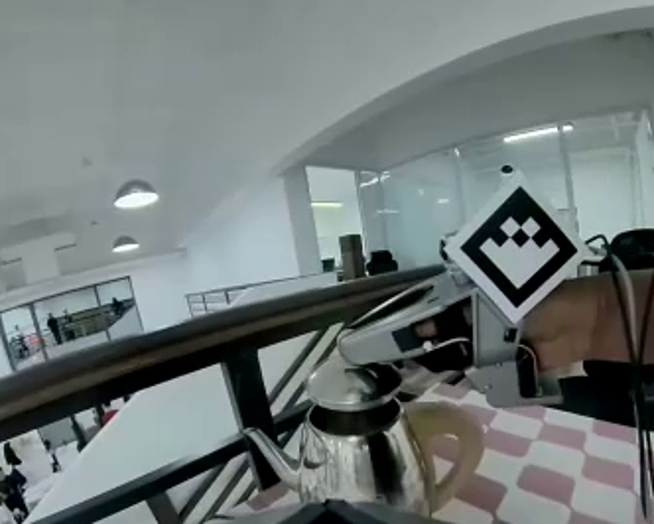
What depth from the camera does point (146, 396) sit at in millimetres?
1484

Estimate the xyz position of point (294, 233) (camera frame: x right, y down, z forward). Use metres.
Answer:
(-0.368, -0.333, 3.484)

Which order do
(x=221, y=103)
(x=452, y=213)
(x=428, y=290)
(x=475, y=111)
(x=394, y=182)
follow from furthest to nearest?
(x=394, y=182) → (x=452, y=213) → (x=221, y=103) → (x=475, y=111) → (x=428, y=290)

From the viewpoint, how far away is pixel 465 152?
3575 millimetres

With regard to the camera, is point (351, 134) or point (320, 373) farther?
point (351, 134)

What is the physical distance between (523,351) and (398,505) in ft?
0.609

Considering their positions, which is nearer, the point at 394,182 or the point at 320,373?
the point at 320,373

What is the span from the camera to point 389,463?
8.94 inches

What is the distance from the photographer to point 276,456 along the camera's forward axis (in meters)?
0.267

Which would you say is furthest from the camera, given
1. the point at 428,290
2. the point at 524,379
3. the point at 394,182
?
the point at 394,182

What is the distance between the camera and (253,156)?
336.8 cm

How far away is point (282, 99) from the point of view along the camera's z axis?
8.896 ft

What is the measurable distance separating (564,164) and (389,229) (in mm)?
2392

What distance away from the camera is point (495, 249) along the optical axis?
171mm

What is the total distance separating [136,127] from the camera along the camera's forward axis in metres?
3.214

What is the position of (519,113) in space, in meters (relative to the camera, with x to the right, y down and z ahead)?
(1.918, -1.624, 2.799)

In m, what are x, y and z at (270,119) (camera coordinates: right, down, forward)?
(-0.527, -1.414, 2.920)

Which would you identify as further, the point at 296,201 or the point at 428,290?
the point at 296,201

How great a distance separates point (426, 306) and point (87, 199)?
5684 mm

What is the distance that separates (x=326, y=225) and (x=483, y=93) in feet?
7.865

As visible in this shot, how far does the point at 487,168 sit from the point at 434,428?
12.632 ft

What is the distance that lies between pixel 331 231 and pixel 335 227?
8.7 cm

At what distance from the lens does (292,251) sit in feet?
11.535
